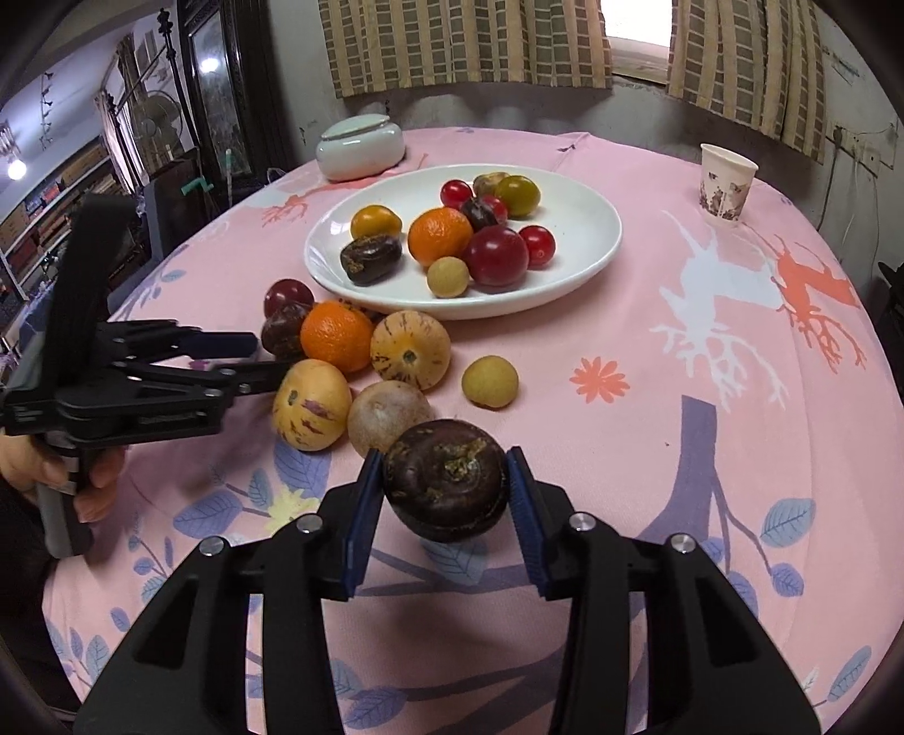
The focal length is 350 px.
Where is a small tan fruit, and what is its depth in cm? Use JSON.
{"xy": [491, 379], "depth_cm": 16.6}
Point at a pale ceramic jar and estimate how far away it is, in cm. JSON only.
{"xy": [359, 146], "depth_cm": 40.7}
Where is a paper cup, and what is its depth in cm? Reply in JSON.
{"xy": [717, 192], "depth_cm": 25.3}
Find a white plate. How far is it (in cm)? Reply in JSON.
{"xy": [585, 225], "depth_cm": 26.1}
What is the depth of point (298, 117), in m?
1.128
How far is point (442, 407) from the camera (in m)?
0.180
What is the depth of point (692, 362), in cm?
17.4
